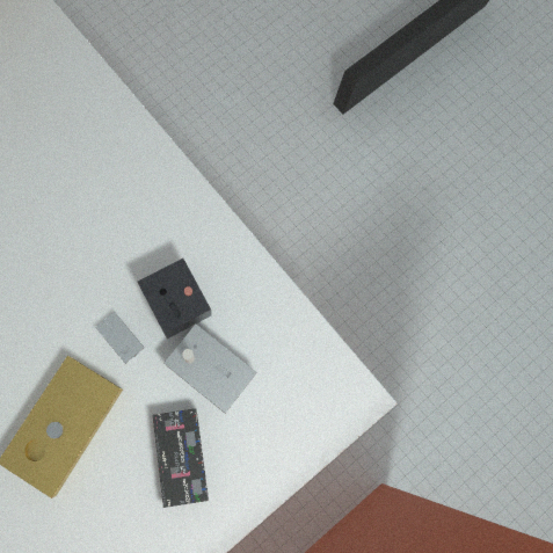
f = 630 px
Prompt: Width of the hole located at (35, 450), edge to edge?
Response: Around 3 centimetres.

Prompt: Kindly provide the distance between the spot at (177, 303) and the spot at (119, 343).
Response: Around 13 centimetres.

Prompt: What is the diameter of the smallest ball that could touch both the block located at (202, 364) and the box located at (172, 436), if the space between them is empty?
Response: Around 2 centimetres.

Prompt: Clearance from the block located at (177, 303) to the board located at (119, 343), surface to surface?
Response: Around 4 centimetres.

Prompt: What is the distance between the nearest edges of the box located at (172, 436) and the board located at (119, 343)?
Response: Around 10 centimetres.

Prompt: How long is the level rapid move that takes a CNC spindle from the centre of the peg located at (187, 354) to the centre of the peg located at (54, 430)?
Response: Around 24 centimetres.

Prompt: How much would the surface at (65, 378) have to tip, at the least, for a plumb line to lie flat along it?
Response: Around 90°.

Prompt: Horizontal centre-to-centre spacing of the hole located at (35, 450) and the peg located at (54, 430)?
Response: Around 4 centimetres.

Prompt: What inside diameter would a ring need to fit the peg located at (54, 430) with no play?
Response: Around 3 centimetres.

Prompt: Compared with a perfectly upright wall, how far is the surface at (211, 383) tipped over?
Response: Around 90°.

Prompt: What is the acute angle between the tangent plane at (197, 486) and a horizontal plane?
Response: Around 0°.

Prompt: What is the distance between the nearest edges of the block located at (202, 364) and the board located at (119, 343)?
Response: Around 5 centimetres.

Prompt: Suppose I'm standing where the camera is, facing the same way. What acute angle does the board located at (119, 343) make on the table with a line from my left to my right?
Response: Around 48°.

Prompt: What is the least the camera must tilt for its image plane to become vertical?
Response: Around 76°.

